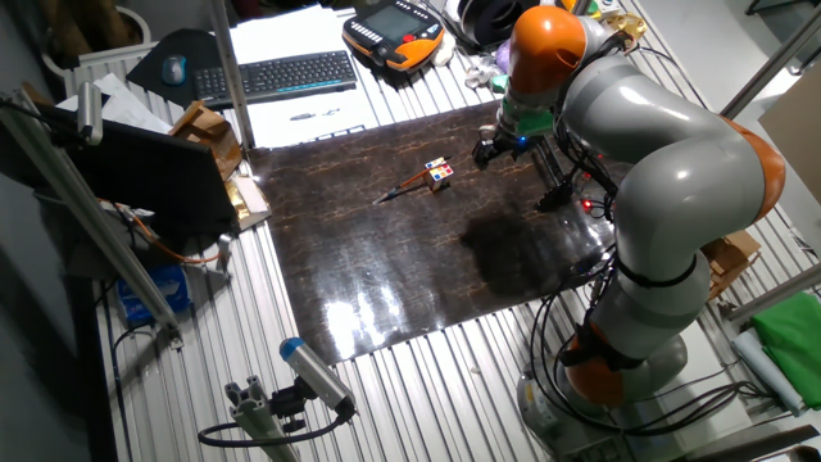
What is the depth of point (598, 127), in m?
0.840
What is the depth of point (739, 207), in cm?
70.3
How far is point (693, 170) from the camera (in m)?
0.702
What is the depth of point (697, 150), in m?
0.723
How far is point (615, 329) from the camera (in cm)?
90.4
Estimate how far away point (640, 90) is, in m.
0.822
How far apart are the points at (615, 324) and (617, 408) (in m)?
0.169
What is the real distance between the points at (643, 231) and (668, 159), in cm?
9.4
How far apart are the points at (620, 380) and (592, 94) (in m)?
0.450
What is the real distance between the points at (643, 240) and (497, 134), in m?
0.543
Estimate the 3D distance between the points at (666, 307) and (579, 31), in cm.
47.0
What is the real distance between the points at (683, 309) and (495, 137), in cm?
54.8
